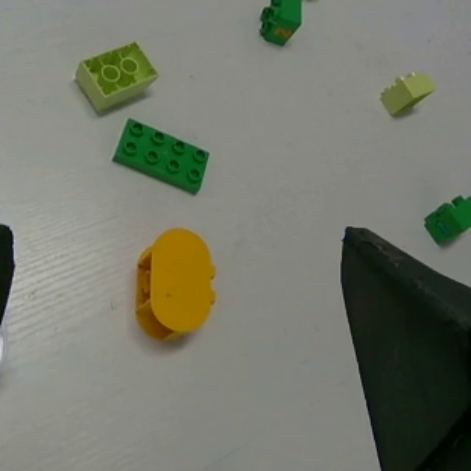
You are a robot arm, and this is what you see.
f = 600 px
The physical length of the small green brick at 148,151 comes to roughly 2.4 in.
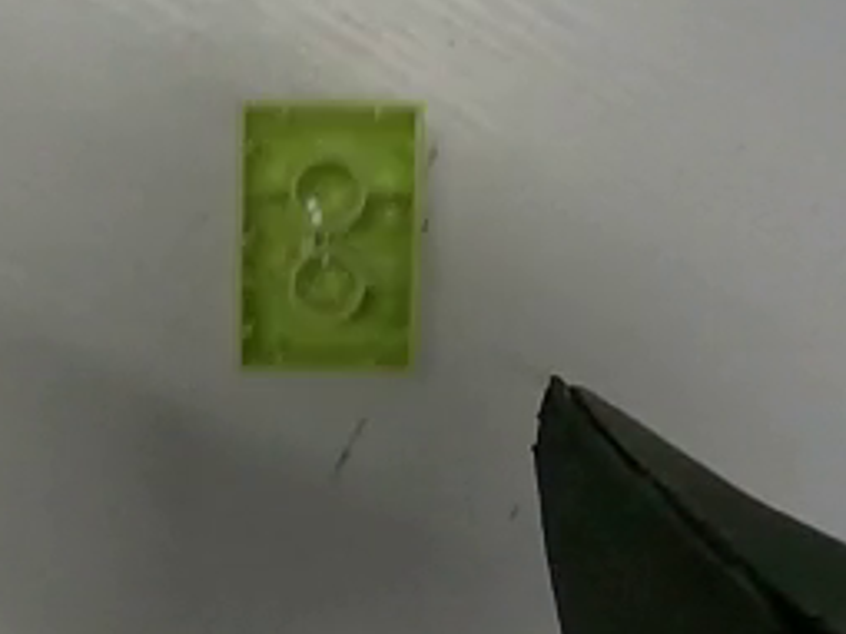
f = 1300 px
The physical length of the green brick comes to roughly 1.8 in.
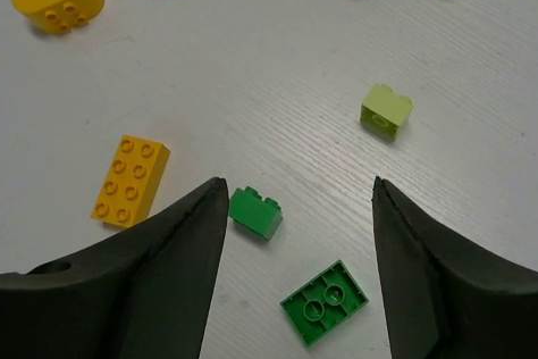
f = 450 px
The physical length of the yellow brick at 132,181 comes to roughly 2.5 in.
